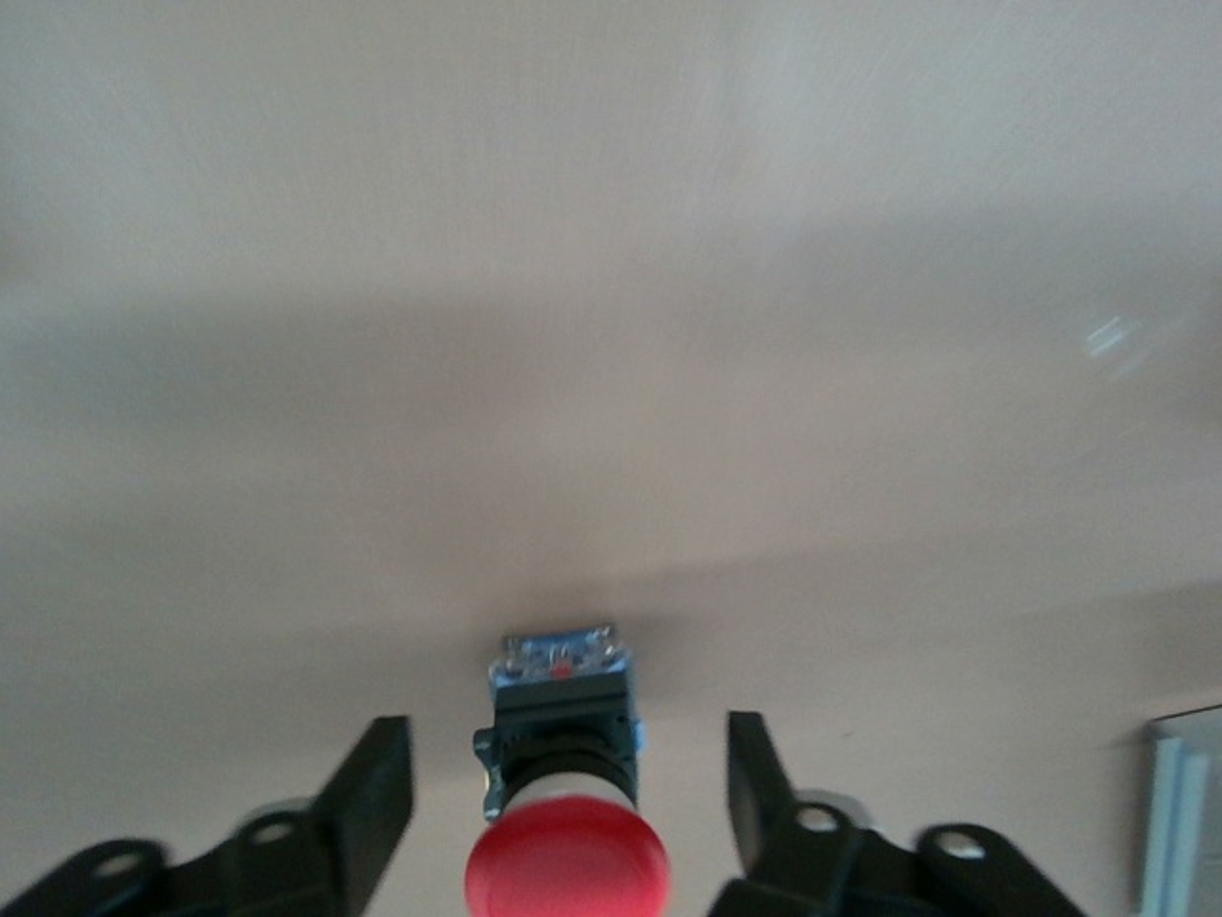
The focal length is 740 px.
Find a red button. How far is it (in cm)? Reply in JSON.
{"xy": [568, 868], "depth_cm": 14.1}
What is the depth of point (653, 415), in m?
0.186
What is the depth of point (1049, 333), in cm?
19.2
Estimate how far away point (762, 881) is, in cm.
9.1
